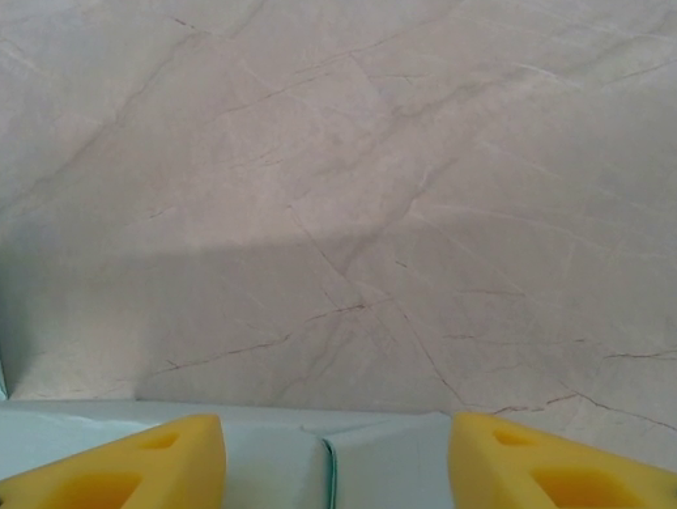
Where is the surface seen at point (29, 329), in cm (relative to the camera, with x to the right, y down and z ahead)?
(-17.7, 4.3, 28.9)

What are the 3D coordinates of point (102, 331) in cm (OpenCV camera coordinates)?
(-12.3, 4.0, 26.5)

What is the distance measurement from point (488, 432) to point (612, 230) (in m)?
0.123

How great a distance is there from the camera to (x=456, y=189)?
0.661 ft

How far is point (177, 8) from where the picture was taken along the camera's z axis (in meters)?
0.294

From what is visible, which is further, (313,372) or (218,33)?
(218,33)

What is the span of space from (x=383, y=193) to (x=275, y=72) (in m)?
0.090

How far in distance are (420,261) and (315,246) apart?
0.154ft

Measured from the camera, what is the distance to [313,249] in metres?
0.223

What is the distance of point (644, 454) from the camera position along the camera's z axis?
0.159m

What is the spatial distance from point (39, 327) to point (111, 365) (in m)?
0.063

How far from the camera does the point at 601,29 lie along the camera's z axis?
19.1 cm

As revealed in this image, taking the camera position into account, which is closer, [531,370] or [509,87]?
[531,370]

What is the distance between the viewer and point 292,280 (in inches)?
8.79

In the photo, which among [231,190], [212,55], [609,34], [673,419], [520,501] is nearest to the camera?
[520,501]

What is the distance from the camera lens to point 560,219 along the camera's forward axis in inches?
7.21

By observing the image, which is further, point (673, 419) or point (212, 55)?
point (212, 55)

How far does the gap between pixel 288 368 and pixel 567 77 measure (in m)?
0.158

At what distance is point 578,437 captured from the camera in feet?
0.549

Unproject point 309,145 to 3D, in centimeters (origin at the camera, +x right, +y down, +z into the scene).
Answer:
(-1.4, -5.0, 23.4)

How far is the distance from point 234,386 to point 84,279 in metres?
0.117

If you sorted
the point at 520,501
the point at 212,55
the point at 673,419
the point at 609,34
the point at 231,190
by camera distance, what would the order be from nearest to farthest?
the point at 520,501 → the point at 673,419 → the point at 609,34 → the point at 231,190 → the point at 212,55

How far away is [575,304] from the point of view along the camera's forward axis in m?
0.176
